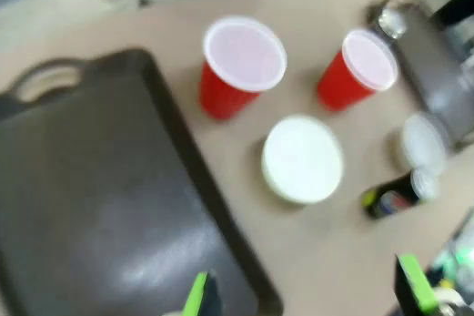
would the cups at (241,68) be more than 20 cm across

no

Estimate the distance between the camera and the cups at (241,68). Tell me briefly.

Close to 39.4 cm.

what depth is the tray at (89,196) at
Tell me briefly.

Depth: 32.2 cm.

